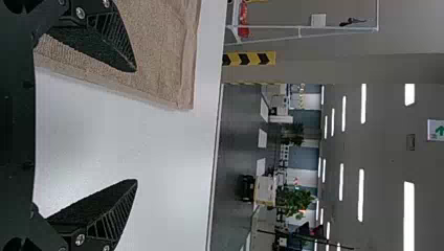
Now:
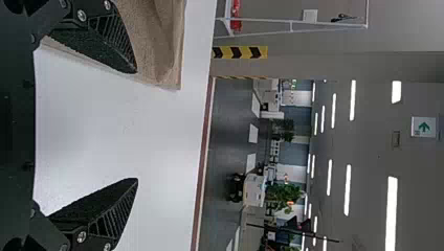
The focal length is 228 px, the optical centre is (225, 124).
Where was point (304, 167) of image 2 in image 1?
[314, 172]
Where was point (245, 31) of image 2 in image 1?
[253, 38]
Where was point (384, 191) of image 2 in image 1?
[401, 198]
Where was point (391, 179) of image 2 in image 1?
[407, 184]
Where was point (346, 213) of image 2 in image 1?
[360, 219]
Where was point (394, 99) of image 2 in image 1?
[407, 102]
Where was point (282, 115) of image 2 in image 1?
[291, 119]
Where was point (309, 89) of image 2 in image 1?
[318, 92]
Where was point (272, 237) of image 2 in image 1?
[284, 244]
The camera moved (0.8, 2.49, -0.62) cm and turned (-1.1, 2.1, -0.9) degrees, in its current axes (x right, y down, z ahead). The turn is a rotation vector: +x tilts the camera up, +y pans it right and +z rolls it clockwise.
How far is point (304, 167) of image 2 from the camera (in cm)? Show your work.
Match in image 1: (314, 172)
Lens distortion: small
Corrected for the turn = (314, 172) rotated by (1.1, -2.1, 0.9) degrees = (303, 168)
Disparity in x = 303 - 304 = -1 px, too small to triangulate
Depth by eye ≈ 1297.0 cm
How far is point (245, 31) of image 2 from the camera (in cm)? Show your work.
Match in image 1: (253, 38)
Lens distortion: small
Corrected for the turn = (253, 38) rotated by (1.1, -2.1, 0.9) degrees = (246, 34)
Disparity in y = 34 - 31 = 3 px, too small to triangulate
Depth by eye ≈ 220.7 cm
